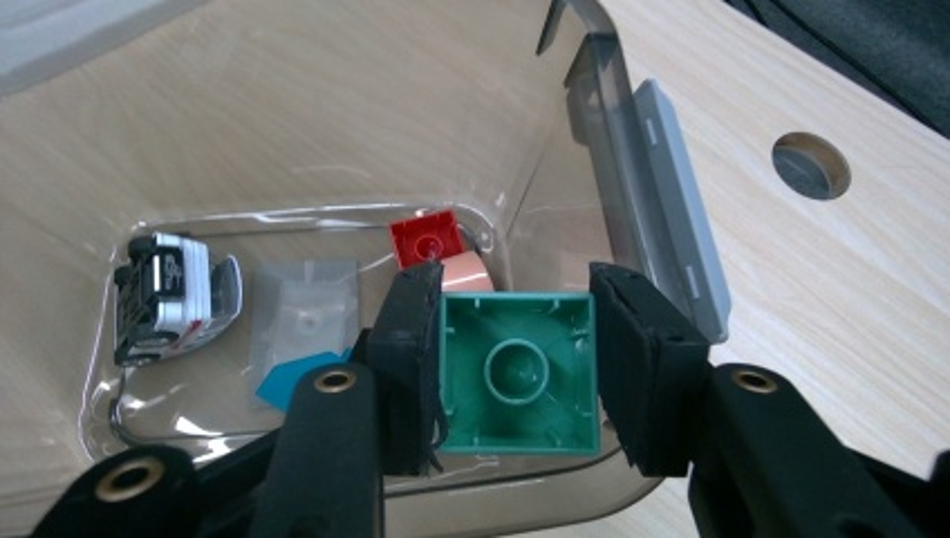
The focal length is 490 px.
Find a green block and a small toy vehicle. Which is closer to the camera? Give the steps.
Green block: pixel (518, 346), depth ≈ 9.4 cm
Small toy vehicle: pixel (175, 288), depth ≈ 18.4 cm
Depths: 9.4 < 18.4
Closer to the camera: green block
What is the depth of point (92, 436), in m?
0.212
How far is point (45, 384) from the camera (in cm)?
21.8
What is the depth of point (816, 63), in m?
0.334
